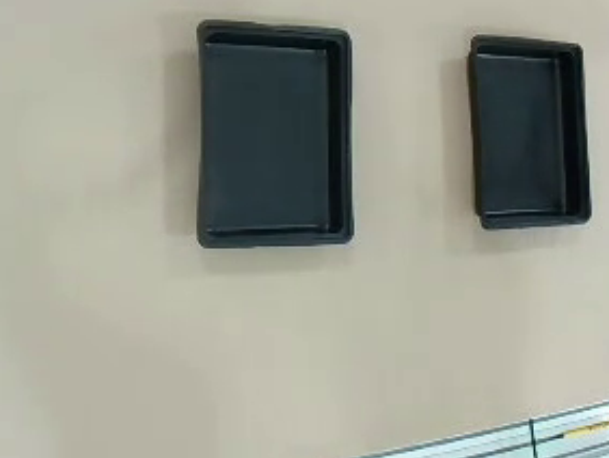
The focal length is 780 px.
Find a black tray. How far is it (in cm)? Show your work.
Pixel: (277, 83)
Endpoints: (201, 135), (348, 135)
Apparent span = 348 - 201 = 147 px
Real span ≈ 13.0 cm
Distance = focal length · real span / apparent span = 780 · 13.0 / 147 = 69.0 cm
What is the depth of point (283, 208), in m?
0.687
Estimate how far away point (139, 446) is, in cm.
65.3
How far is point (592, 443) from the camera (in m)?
1.029
